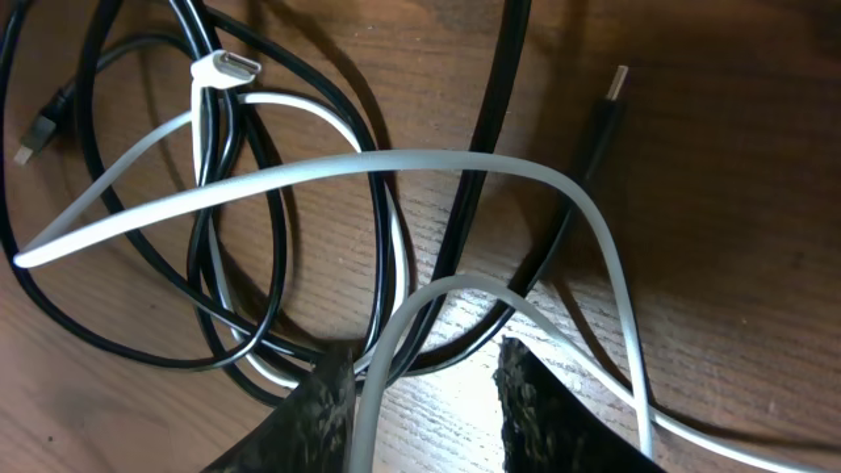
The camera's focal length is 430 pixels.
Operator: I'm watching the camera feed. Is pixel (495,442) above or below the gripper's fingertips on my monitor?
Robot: Below.
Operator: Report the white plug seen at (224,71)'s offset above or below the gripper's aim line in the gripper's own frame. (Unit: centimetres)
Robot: Up: 6.4 cm.
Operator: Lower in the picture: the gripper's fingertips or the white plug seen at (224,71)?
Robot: The gripper's fingertips.
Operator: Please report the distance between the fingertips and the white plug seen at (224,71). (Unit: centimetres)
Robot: ~9.7 cm.
